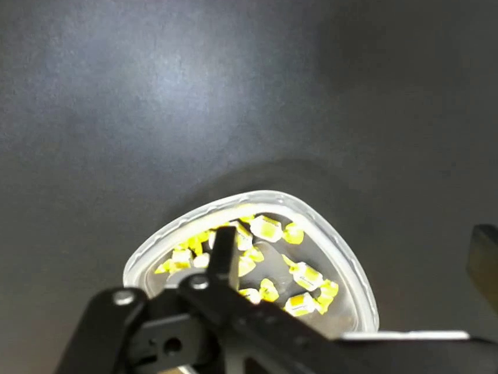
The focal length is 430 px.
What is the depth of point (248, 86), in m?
0.306
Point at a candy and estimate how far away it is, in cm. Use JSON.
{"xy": [265, 227], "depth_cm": 33.5}
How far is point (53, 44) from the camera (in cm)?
30.3
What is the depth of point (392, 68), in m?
0.293
